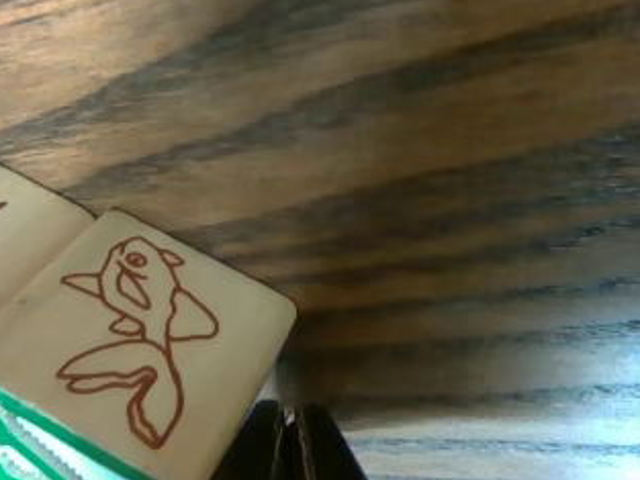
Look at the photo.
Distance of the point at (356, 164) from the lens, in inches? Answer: Close to 2.9 in.
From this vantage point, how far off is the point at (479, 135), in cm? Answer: Its depth is about 6.8 cm.
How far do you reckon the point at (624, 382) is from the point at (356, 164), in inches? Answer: That's roughly 1.6 in.
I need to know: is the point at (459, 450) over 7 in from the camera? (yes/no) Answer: No.
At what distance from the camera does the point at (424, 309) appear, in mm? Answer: About 83 mm from the camera.
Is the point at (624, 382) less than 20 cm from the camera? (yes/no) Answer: Yes.
